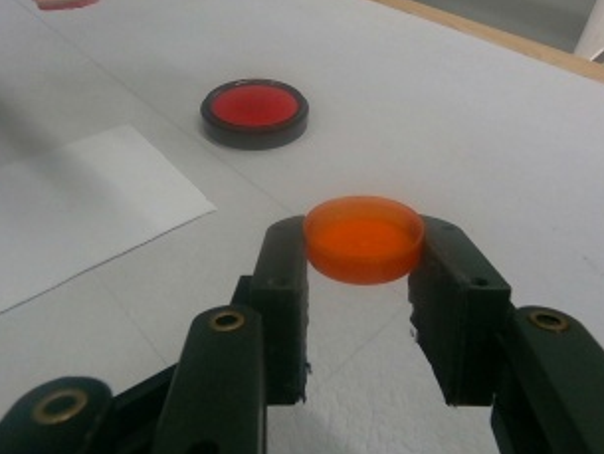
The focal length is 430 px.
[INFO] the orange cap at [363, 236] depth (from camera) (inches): 3.5
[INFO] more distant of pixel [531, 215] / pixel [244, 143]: pixel [244, 143]
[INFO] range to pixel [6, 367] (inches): 6.4
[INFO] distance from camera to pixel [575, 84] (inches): 13.2
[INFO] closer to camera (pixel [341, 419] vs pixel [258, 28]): pixel [341, 419]
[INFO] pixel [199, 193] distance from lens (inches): 9.3
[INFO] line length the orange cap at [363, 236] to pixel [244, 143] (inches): 7.4
